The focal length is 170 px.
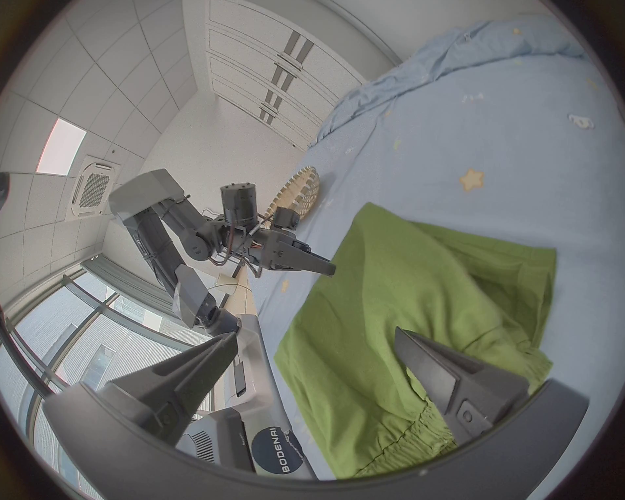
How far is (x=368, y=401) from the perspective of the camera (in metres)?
0.126

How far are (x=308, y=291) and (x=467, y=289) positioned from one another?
26.2cm

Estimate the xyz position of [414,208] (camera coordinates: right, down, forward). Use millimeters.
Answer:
(146, -59, 219)

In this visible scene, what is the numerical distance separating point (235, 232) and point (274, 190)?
3402 millimetres

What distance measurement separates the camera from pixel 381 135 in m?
0.400

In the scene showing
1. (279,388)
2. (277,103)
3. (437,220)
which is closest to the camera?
(437,220)

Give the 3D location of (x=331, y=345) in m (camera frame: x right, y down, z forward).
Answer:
(0.022, 0.113, 0.186)

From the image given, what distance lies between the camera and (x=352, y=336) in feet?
0.604

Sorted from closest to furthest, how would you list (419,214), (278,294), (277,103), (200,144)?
1. (419,214)
2. (278,294)
3. (277,103)
4. (200,144)

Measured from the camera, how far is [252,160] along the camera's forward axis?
10.036ft

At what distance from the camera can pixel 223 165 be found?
2.926m

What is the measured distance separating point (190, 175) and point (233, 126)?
1285mm

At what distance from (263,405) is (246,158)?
3.684m

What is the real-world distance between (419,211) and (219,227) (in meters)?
0.295

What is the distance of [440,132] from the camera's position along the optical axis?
0.753 ft

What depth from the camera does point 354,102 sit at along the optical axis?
0.658m

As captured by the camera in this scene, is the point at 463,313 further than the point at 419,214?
No

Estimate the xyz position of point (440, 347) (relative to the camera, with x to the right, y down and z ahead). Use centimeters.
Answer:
(5.9, 4.4, 6.0)

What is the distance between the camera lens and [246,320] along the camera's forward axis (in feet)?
1.463

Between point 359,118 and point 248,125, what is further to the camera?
point 248,125

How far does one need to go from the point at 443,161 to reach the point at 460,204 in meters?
0.096

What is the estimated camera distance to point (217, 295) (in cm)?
327.7

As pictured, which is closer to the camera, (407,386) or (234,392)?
(407,386)
